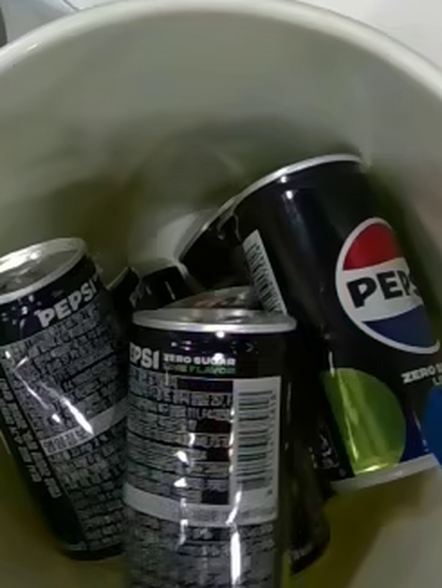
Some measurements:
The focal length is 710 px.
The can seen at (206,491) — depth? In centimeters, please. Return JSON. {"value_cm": 21.0}
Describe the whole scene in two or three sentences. Several black Pepsi Zero Sugar cans lie jumbled inside a pale, round container. One can on the right shows its Pepsi logo and a lime picture, while two nearer cans show mostly small print. A bit of something blue is visible at the right edge.
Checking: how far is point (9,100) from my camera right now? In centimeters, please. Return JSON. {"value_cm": 21.5}
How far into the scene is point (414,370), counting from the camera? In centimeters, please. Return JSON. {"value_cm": 24.0}
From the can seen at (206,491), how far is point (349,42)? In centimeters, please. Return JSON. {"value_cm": 13.6}
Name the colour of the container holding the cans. Off-white
